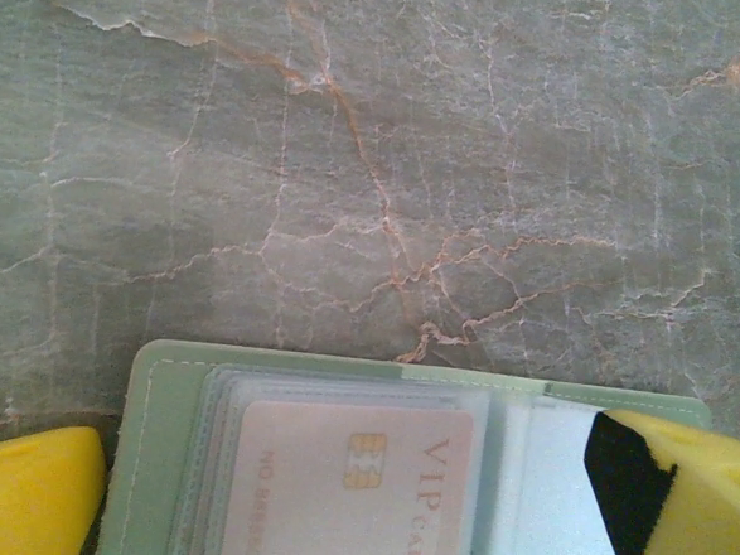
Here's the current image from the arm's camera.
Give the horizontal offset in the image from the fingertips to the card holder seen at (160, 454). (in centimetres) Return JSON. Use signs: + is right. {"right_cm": -3.7}
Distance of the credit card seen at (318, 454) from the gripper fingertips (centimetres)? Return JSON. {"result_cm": 1.0}
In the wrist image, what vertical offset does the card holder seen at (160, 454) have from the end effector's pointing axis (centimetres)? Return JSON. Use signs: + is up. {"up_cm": -0.8}
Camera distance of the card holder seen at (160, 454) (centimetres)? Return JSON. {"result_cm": 10.0}
